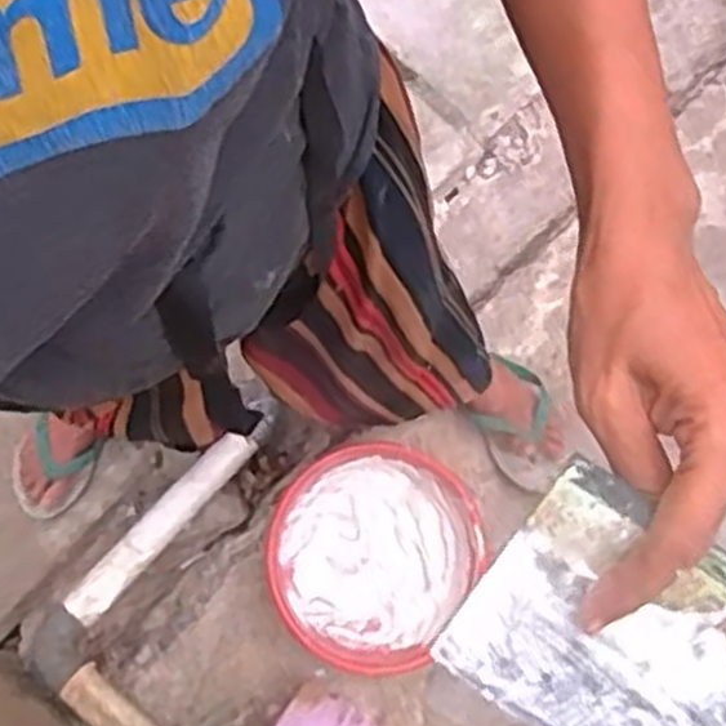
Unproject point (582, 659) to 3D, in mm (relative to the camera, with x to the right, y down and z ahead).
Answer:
(73, 98, 336)

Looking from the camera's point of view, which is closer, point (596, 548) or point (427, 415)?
point (596, 548)

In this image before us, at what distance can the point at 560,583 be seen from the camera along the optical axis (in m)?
0.331

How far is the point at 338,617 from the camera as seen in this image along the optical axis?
1200 mm

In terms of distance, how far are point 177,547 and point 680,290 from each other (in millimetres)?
1039

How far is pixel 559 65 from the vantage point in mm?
366

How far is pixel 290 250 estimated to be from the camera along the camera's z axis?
1.623 ft

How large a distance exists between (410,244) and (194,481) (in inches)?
23.03

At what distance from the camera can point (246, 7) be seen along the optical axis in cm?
25.3

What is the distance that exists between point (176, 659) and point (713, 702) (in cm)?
97.5

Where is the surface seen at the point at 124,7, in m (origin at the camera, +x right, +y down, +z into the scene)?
(-0.058, -0.087, 0.238)

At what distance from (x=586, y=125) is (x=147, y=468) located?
1025 millimetres

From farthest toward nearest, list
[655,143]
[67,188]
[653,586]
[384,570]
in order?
[384,570]
[655,143]
[653,586]
[67,188]

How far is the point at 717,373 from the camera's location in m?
0.312

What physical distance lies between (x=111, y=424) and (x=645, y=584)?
909 millimetres

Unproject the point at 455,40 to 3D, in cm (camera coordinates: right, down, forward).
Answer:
(14.7, -51.3, 154.2)

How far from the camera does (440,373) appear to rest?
1.159 meters

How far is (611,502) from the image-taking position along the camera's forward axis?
0.321 meters

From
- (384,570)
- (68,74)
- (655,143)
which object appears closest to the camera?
(68,74)

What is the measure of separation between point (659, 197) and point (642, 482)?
0.326 ft

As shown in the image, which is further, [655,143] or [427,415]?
[427,415]

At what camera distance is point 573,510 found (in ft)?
1.067

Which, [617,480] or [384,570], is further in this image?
[384,570]
